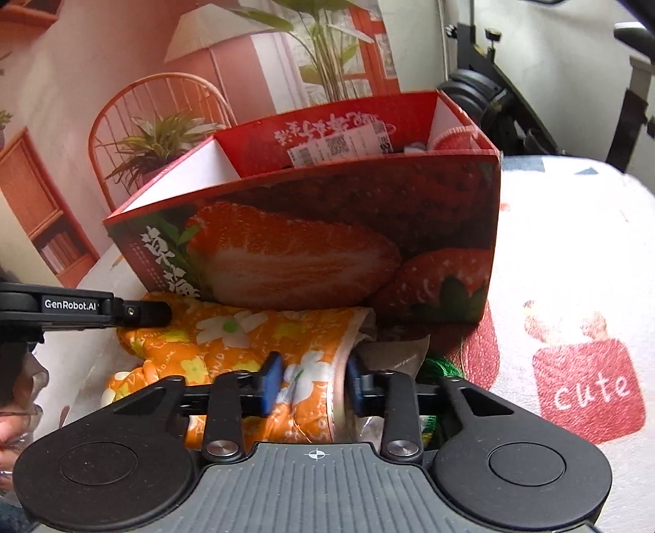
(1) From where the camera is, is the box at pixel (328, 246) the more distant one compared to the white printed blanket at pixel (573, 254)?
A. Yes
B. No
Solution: B. No
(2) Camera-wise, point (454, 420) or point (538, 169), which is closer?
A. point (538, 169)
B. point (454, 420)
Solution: B. point (454, 420)
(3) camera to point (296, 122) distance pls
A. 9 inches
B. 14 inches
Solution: B. 14 inches
